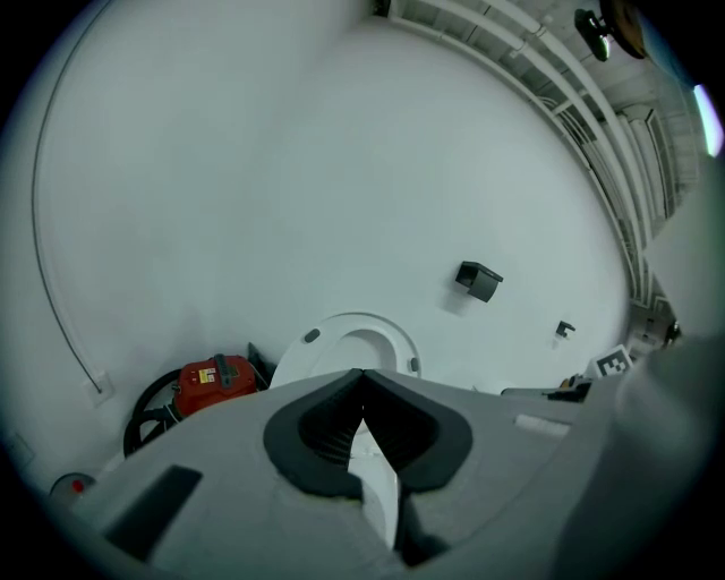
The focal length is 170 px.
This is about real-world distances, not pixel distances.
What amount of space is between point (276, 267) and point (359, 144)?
0.625 metres

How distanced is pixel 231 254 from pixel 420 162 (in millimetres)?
913

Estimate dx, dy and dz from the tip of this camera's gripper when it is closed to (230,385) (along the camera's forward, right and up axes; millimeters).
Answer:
(314, -431, -266)

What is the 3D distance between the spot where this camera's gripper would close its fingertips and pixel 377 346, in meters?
0.319

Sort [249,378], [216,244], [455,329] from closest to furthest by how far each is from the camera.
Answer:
[249,378] → [216,244] → [455,329]

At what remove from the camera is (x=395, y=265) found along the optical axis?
69.9 centimetres

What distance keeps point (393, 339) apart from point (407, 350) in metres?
0.050

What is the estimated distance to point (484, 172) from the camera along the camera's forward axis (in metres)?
0.649

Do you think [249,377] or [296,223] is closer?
[249,377]

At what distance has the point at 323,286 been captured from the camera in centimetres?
69.2

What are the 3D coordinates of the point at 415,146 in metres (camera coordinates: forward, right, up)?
(0.612, 0.231, 0.615)

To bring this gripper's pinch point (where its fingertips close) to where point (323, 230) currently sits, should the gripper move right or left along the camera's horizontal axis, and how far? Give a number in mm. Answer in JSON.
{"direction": "left", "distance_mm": 163}

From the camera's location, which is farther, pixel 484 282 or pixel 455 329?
pixel 455 329

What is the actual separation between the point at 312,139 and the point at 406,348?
85.9 cm

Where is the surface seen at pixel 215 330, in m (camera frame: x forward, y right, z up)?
(0.682, -0.725, -0.217)

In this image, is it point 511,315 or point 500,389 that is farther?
point 511,315

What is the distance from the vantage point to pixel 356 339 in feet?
1.328

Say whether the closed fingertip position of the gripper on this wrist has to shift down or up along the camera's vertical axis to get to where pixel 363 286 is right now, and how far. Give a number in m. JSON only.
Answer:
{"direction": "up", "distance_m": 0.055}

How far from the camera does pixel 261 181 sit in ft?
1.946

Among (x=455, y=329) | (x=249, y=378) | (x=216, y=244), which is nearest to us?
(x=249, y=378)

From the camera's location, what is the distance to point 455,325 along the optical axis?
77.3 cm

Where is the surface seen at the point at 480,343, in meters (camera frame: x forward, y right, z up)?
(0.809, 0.650, -0.316)

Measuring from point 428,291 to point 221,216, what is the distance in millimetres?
955

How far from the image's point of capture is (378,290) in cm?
71.2

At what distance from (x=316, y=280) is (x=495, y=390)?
0.943m

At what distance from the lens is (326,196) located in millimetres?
630

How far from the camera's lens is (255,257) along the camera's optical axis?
2.126ft
